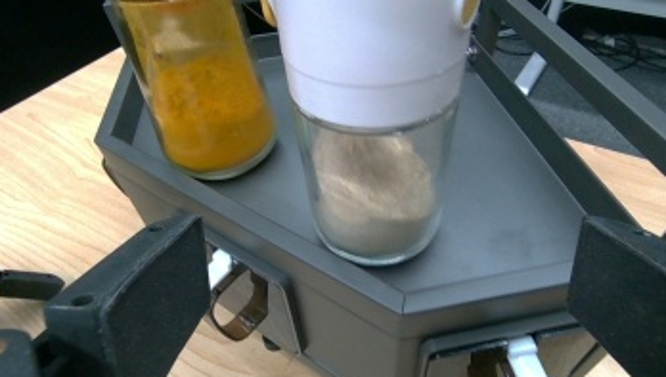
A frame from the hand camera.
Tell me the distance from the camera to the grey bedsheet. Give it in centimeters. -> Not in view
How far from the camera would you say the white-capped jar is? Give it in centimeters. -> 12.1 centimetres
